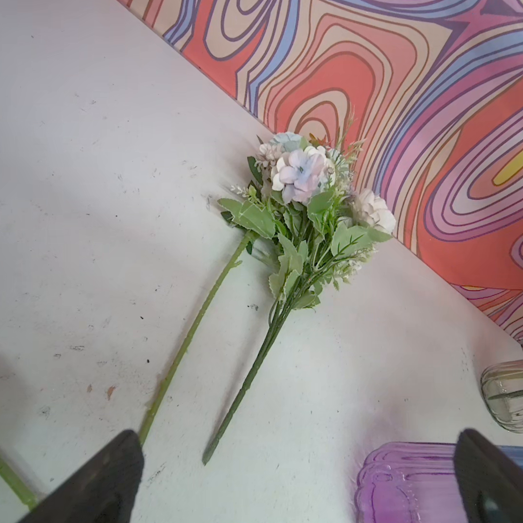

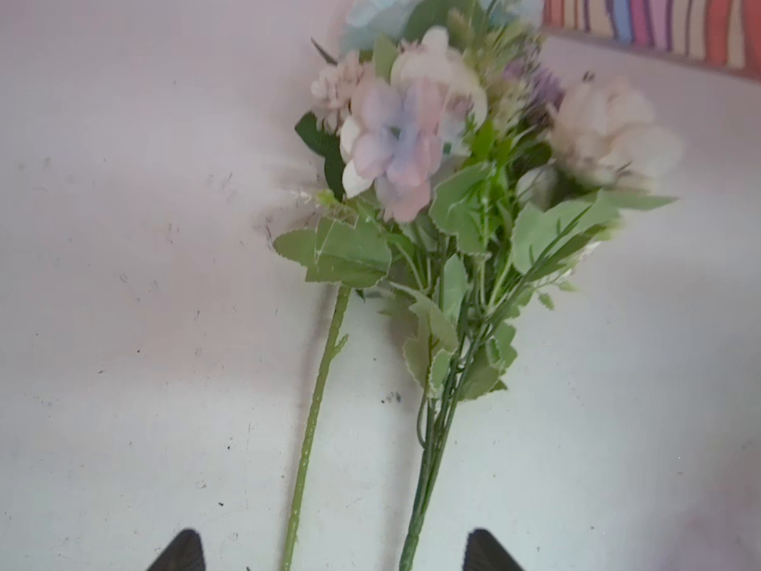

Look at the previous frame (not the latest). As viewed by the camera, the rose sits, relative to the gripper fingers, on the right.
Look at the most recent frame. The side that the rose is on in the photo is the right.
